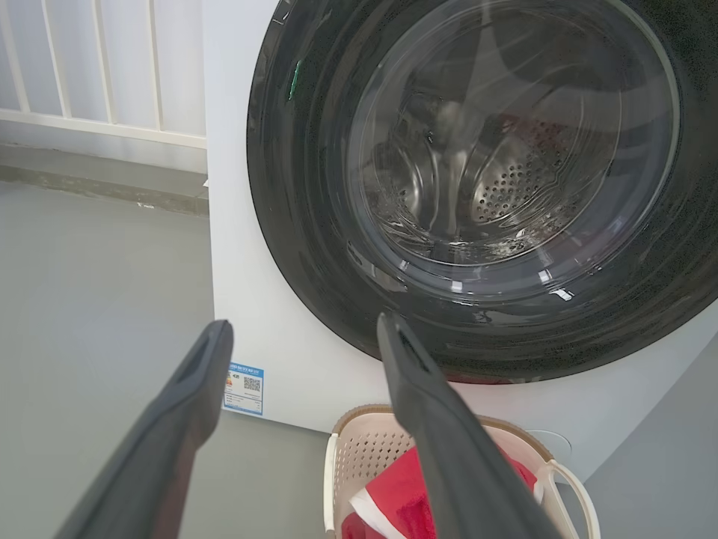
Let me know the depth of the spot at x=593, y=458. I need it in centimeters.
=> From the viewpoint of this photo, the spot at x=593, y=458 is 52.3 centimeters away.
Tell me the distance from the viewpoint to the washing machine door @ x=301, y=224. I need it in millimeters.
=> In this image, the depth of the washing machine door @ x=301, y=224 is roughly 366 millimeters.
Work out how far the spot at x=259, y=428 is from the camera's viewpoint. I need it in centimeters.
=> The spot at x=259, y=428 has a depth from the camera of 56.3 centimeters.
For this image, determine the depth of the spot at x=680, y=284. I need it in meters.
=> From where the picture was taken, the spot at x=680, y=284 is about 0.348 meters away.
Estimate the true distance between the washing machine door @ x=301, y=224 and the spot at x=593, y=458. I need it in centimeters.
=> distance from the washing machine door @ x=301, y=224 to the spot at x=593, y=458 is roughly 50.7 centimeters
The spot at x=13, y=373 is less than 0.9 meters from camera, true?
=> Yes
